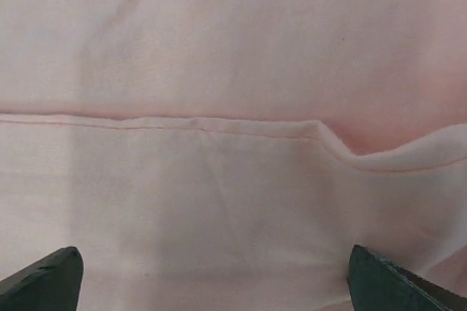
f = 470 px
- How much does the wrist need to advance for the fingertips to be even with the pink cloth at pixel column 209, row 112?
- about 4.3 centimetres
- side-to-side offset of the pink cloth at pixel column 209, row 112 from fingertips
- 0.2 centimetres to the left
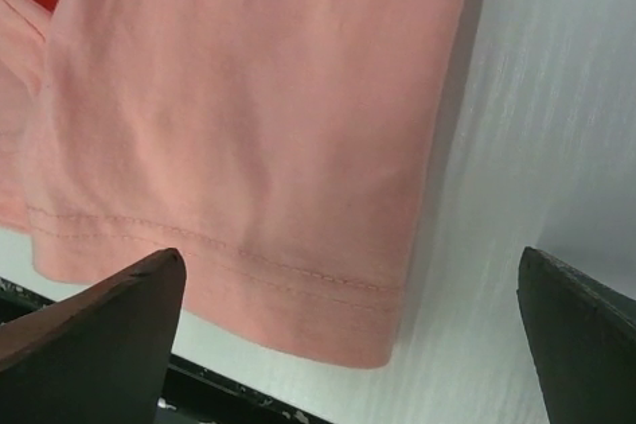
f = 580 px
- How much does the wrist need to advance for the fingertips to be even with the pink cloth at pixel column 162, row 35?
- about 5.9 centimetres
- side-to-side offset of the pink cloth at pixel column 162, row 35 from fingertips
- 5.4 centimetres to the left
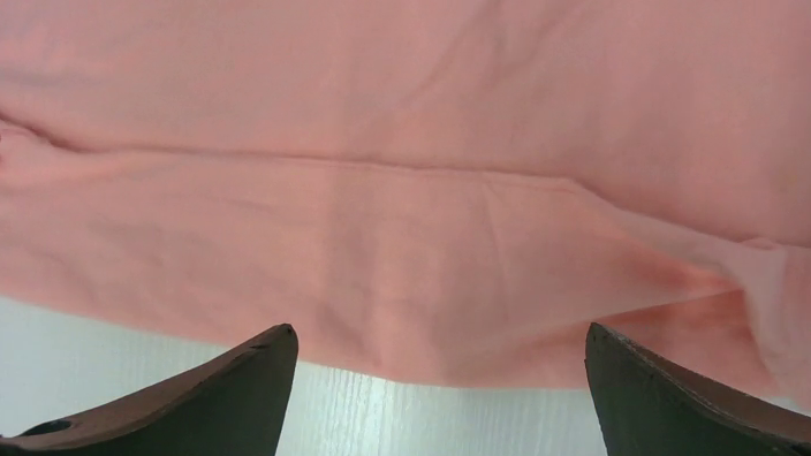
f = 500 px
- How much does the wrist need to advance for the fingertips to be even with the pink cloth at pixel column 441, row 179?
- about 9.5 centimetres
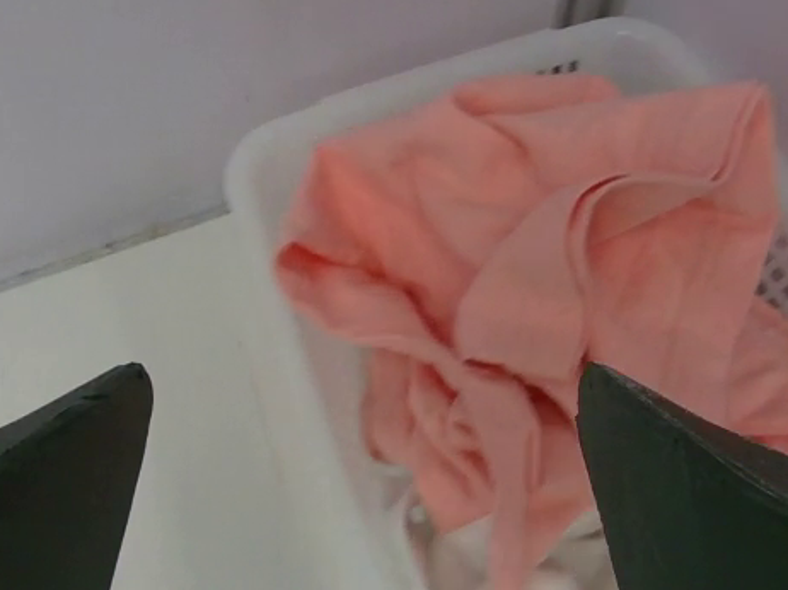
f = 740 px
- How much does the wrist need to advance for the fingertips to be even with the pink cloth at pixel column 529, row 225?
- about 13.0 centimetres
